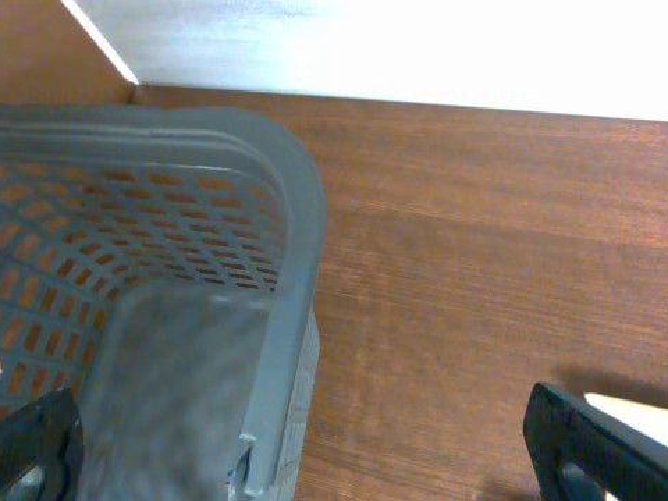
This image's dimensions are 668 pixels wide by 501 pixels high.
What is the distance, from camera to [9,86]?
48.9cm

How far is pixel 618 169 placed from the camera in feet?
1.623

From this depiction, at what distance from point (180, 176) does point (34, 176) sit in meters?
0.134

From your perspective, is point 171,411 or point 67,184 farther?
point 171,411

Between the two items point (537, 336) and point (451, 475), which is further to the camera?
point (537, 336)

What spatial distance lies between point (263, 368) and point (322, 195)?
0.086 metres

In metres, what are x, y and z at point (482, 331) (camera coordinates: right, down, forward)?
(0.145, 0.080, 0.454)

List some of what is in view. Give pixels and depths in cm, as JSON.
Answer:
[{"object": "basket", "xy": [292, 155], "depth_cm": 22.8}]

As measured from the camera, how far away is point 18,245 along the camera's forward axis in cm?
36.9

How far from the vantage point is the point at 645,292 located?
44.5 centimetres

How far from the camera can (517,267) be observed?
0.472m

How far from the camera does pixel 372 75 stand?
545 mm

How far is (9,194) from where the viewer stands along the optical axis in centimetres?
34.9

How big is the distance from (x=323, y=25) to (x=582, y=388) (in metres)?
0.446

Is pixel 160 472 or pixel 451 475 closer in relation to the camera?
pixel 451 475

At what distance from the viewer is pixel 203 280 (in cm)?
49.2

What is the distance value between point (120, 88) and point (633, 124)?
67.1 centimetres

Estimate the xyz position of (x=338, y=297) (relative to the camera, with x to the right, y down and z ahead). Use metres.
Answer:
(0.005, 0.050, 0.488)
